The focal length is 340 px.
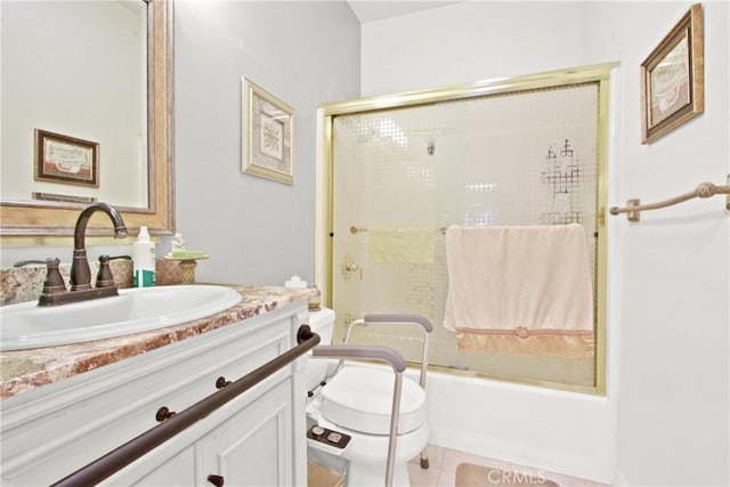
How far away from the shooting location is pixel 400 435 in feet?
3.90

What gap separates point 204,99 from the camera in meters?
1.20

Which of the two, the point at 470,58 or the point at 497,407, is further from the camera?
the point at 470,58

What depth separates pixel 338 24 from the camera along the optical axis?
2.20m

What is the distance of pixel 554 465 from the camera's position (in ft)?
5.08

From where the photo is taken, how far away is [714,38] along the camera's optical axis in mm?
852

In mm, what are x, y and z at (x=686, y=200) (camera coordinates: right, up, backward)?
(839, 113, -888)

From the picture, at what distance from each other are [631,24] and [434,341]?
1641 millimetres

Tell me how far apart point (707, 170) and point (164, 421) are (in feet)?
4.30

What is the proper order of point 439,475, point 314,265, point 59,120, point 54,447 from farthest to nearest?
point 314,265 > point 439,475 > point 59,120 > point 54,447

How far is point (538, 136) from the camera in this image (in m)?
1.67

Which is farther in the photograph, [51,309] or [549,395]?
[549,395]

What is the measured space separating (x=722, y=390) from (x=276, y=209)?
161cm

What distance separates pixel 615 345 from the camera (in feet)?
4.87

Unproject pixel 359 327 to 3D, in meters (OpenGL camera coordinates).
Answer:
(-0.03, -0.50, -2.03)

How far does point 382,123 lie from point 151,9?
1.22 metres

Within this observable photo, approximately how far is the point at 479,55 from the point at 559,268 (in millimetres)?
1552

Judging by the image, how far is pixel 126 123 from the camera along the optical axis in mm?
947

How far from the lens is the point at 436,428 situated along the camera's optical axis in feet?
5.69

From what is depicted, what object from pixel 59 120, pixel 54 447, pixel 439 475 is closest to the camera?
pixel 54 447

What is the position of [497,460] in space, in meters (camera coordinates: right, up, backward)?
(0.63, -1.03, -1.62)

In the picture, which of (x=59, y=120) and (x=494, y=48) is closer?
(x=59, y=120)

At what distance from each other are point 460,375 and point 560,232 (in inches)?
33.7
